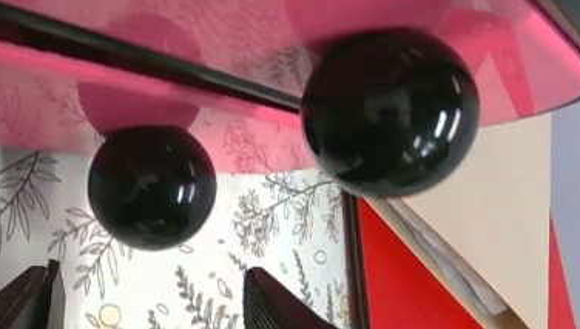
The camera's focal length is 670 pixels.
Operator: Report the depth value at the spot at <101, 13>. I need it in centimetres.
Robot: 9.4 cm
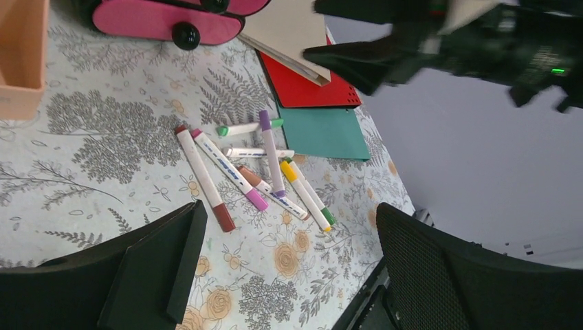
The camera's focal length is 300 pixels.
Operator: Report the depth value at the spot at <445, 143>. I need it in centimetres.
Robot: 75.2 cm
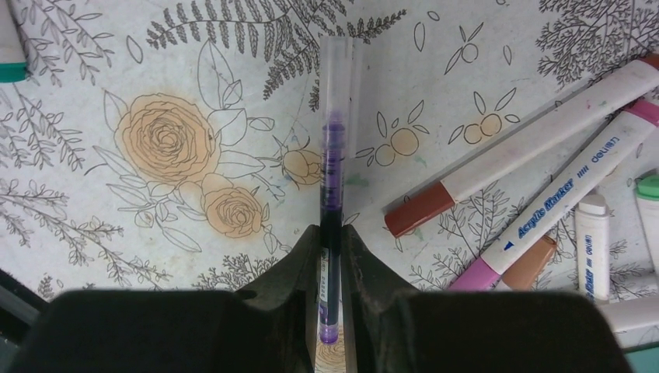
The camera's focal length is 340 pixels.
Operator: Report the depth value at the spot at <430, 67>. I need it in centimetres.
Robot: 13.0 cm
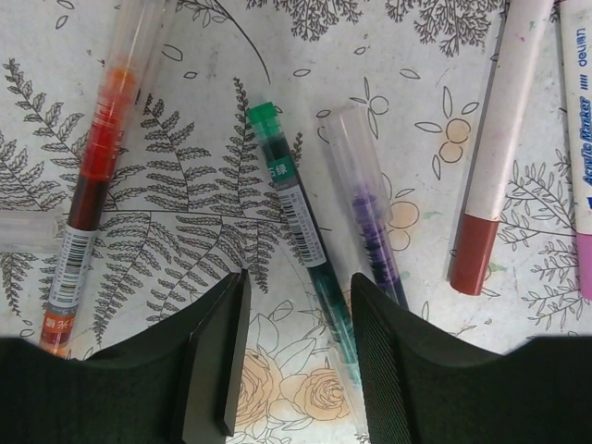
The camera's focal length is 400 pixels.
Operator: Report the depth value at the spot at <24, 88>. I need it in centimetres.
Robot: 13.0 cm
